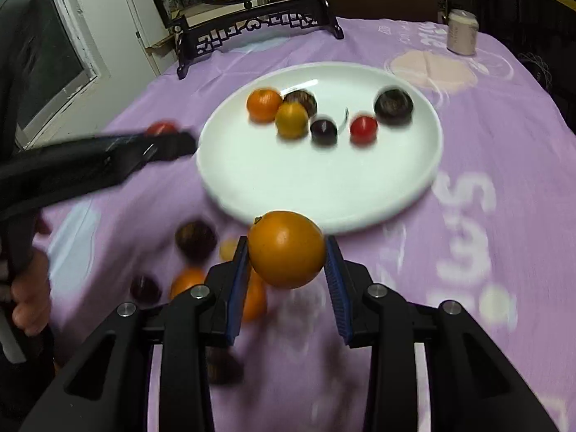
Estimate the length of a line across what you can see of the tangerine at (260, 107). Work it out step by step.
Actual size ~ 4.6 cm
Endpoints: (254, 122), (270, 88)
Size in pixels = sqrt((270 - 254)**2 + (122 - 88)**2) = 38 px
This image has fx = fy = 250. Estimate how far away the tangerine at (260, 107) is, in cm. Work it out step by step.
Depth = focal length * actual size / size in pixels = 250 * 4.6 / 38 = 30.3 cm
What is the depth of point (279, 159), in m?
0.26
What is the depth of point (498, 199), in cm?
18.1
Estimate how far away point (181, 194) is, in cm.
25.9
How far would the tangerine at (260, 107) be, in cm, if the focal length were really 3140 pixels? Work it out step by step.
Depth = focal length * actual size / size in pixels = 3140 * 4.6 / 38 = 380.1 cm
